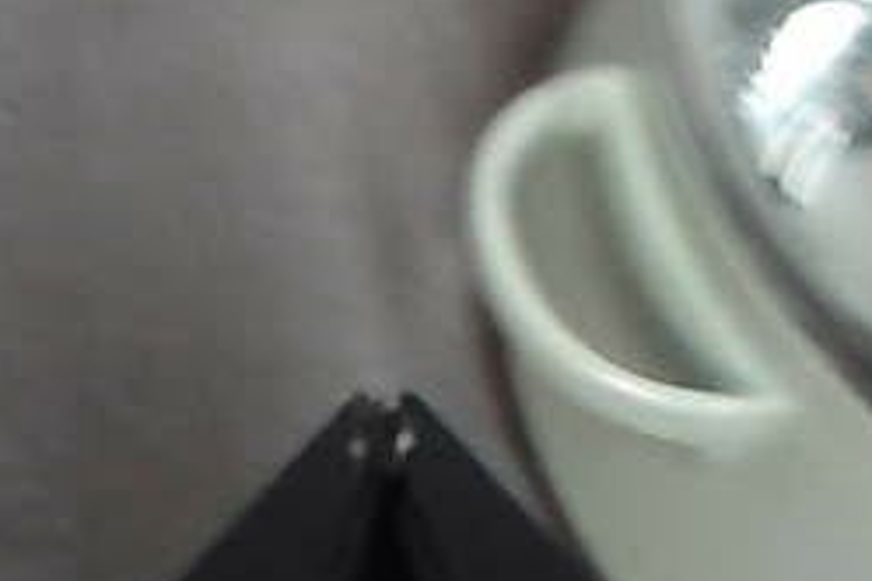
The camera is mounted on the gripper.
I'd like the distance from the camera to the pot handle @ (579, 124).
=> That's 29.2 centimetres.
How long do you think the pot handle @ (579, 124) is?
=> Roughly 6.6 centimetres.
